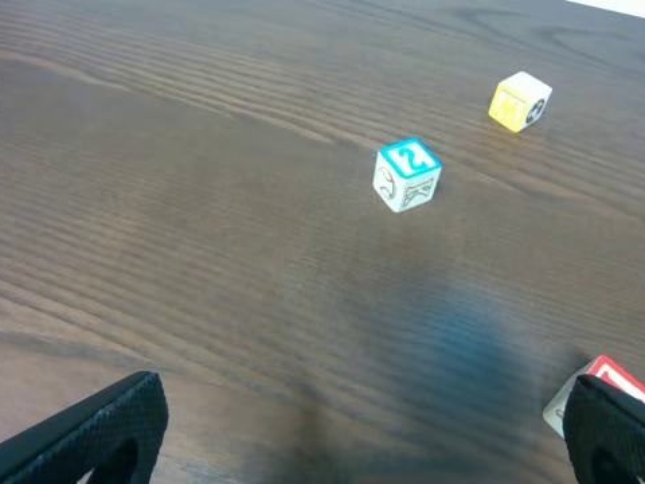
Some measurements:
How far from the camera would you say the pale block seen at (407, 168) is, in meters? 0.258 m
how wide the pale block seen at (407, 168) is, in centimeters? 4.0 cm
